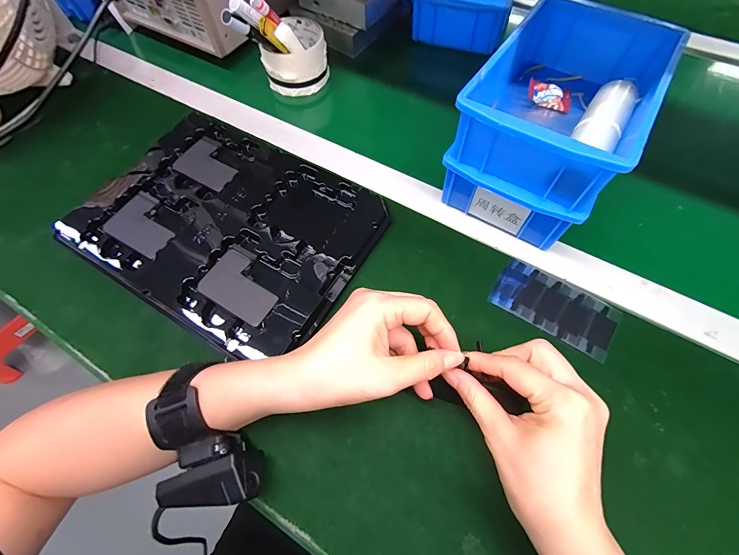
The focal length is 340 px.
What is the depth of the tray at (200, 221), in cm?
36.0
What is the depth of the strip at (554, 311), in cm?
32.1
